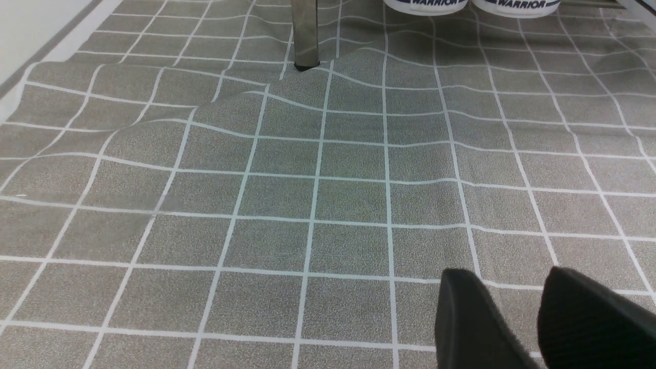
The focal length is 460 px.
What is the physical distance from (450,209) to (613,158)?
0.460ft

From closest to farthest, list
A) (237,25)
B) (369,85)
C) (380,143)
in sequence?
(380,143)
(369,85)
(237,25)

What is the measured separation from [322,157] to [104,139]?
156 mm

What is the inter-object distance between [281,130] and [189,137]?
0.07 m

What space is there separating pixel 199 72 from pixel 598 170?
33.4cm

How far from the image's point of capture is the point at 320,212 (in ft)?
0.94

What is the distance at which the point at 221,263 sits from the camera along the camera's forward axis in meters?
0.26

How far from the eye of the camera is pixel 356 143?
1.114 feet

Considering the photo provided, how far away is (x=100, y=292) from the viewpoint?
0.24 meters

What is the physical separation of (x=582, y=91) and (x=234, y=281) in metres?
0.34

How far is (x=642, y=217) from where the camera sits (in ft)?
0.96

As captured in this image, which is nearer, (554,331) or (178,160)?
(554,331)

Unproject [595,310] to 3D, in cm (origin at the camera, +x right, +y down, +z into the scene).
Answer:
(5.5, 2.5, 9.7)

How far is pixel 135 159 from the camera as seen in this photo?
317mm

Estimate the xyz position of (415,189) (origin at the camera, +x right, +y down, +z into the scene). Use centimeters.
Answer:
(5.6, -0.1, 30.4)

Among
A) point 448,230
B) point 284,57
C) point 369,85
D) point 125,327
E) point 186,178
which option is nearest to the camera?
point 125,327

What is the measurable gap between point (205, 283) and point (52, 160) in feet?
0.52

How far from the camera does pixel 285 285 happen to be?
24.7 centimetres

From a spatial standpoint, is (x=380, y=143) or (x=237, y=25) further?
(x=237, y=25)

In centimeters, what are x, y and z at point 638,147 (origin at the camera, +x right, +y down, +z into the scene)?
(22.9, -3.2, 34.6)

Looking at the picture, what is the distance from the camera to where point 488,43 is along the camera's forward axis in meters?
0.47

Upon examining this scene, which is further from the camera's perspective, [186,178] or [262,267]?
[186,178]

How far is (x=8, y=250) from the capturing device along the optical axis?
25.9 cm
